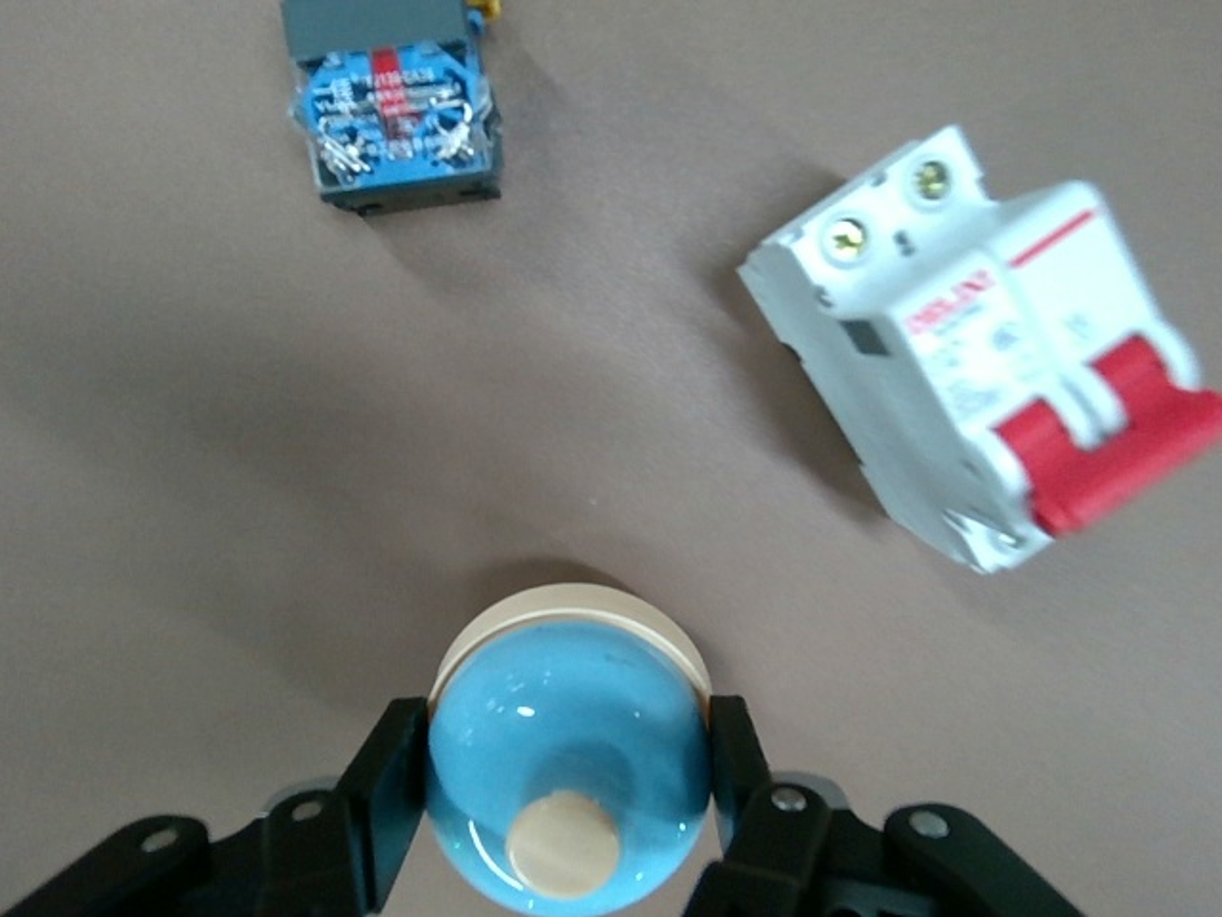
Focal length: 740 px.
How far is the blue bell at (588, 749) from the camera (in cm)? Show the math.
True size ≈ 5.3 cm
Edges: (428, 749), (709, 749)
Size in the image = 709 - 428 = 281 px
Depth = focal length · true size / size in the image = 740 · 5.3 / 281 = 14.0 cm
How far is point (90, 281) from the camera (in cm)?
16.0
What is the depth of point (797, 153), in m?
0.167
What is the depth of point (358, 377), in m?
0.167
